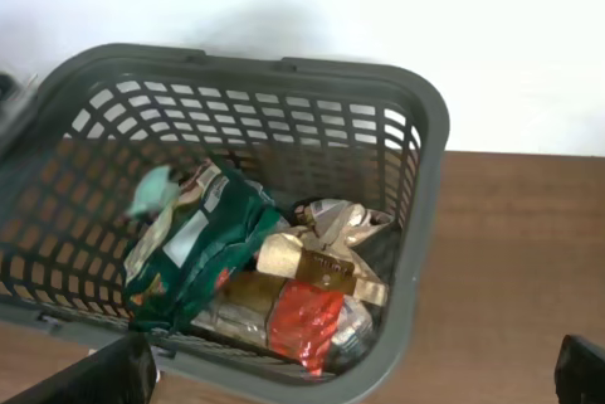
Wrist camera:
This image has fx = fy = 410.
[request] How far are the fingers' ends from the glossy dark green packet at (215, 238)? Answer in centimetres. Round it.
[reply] 37 cm
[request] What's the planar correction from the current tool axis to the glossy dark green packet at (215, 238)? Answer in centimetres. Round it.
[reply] left 15 cm and down 14 cm
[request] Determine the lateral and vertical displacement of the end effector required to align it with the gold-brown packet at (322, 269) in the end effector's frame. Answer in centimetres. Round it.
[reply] left 4 cm and down 18 cm
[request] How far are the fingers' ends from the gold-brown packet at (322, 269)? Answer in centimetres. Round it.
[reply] 37 cm
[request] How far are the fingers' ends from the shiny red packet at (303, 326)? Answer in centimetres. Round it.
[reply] 37 cm
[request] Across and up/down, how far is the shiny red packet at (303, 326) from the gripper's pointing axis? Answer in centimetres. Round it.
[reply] left 6 cm and down 24 cm
